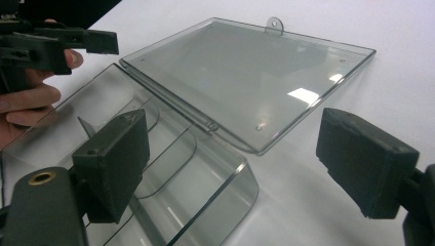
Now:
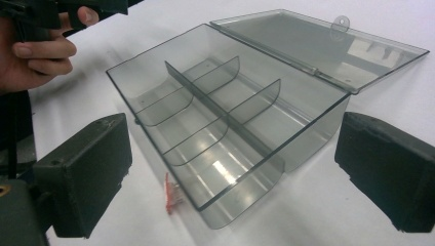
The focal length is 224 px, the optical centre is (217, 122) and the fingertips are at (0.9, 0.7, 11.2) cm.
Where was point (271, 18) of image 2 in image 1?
[202, 32]
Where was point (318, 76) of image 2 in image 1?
[215, 132]
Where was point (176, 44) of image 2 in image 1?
[91, 92]
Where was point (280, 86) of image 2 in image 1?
[193, 134]
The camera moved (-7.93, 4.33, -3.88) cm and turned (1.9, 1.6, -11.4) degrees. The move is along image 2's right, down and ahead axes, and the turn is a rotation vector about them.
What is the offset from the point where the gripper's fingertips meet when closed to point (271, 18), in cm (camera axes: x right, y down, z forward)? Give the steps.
Match in image 1: (202, 32)
Lens distortion: small
Without the rotation = (202, 32) rotated by (-1.9, -1.6, 11.4) degrees = (213, 39)
Disparity in x = 213 - 271 = -58 px
Pixels from centre = 213 - 217 = -4 px
Depth = (focal length * move right - pixels from centre * move ahead) / disparity = (224 * (-7.93) - (-4) * (-3.88)) / (-58) = (-1776.32 - 15.52) / (-58) = -1791.84 / (-58) = 30.9 cm
Right of the camera ≈ 7.6 cm
Down from the camera ≈ -14.5 cm
Offset = (right, down, depth) - fingertips = (7.6, -14.5, 30.9) - (0.9, 0.7, 11.2) = (6.7, -15.2, 19.7) cm
Between the fingers? no
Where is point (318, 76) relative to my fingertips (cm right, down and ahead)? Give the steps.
Match in image 1: (215, 132)
Lens distortion: small
Without the rotation = (215, 132) rotated by (-1.9, -1.6, 11.4) degrees = (206, 138)
Disparity in x = 206 - 318 = -112 px
Pixels from centre = 206 - 217 = -11 px
Depth = (focal length * move right - pixels from centre * move ahead) / disparity = (224 * (-7.93) - (-11) * (-3.88)) / (-112) = (-1776.32 - 42.68) / (-112) = -1819 / (-112) = 16.2 cm
Right of the camera = (x - centre x) * depth / focal length = (318 - 217) * 16.2 / 224 = 7.3 cm
Down from the camera = (y - centre y) * depth / focal length = (76 - 122) * 16.2 / 224 = -3.3 cm
Offset = (right, down, depth) - fingertips = (7.3, -3.3, 16.2) - (0.9, 0.7, 11.2) = (6.4, -4.0, 5.0) cm
Between the fingers? no
